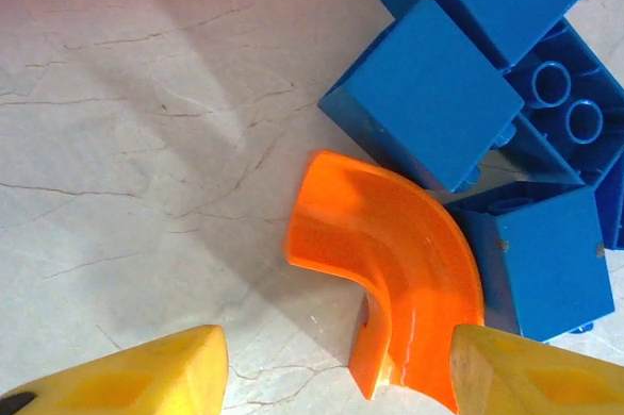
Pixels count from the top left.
Right now, the blue brick at (x=422, y=100) is 0.061 meters from the gripper tips.
The TCP must translate sideways to align with the small blue lego at (x=534, y=233), by 0.052 meters to the right.
The end effector reaches the curved orange lego at (x=365, y=226) with its fingertips after moving 0.009 meters to the right, 0.008 meters up and 0.039 meters forward.
The forward distance from the fingertips along the gripper's pointing direction to the small blue lego at (x=534, y=233) is 0.026 meters.
In gripper coordinates, the vertical delta from the gripper's pointing axis to the small blue lego at (x=534, y=233) is 0.013 meters up.
